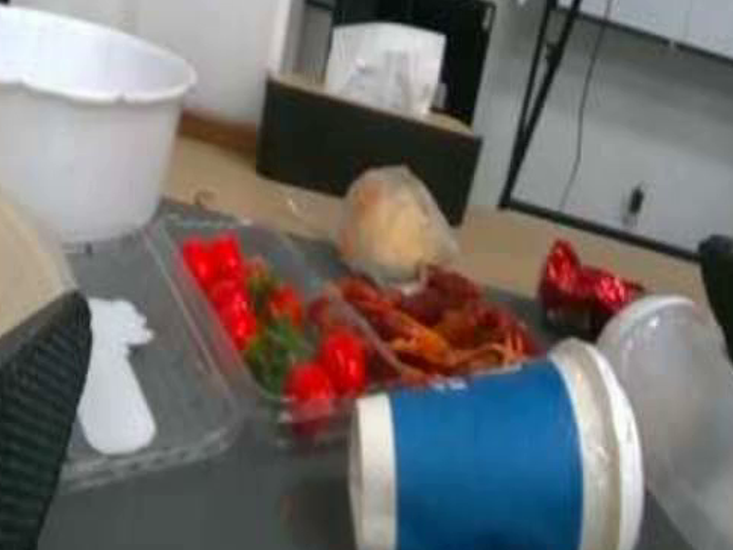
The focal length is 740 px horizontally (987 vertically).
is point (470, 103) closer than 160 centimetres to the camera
no
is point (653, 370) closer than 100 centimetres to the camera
yes
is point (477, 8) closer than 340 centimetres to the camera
yes
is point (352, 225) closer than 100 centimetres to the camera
yes
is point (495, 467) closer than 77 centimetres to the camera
yes
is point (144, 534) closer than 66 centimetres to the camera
yes
